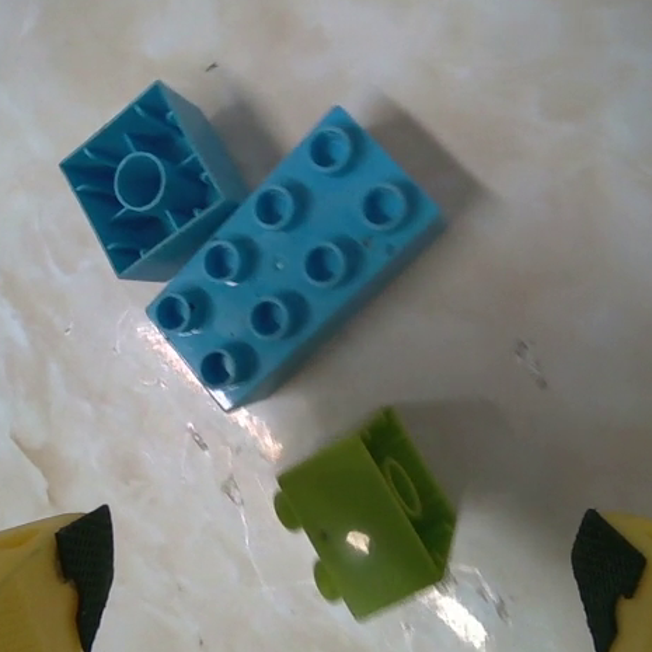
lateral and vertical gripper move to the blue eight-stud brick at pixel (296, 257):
0.4 in to the left, 1.4 in up
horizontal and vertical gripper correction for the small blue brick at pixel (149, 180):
1.7 in to the left, 1.9 in up
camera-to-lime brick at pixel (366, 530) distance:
4.0 in
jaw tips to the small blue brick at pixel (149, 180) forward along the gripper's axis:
2.4 in
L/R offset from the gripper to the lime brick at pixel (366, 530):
0.2 in to the right
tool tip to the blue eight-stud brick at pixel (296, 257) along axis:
1.7 in
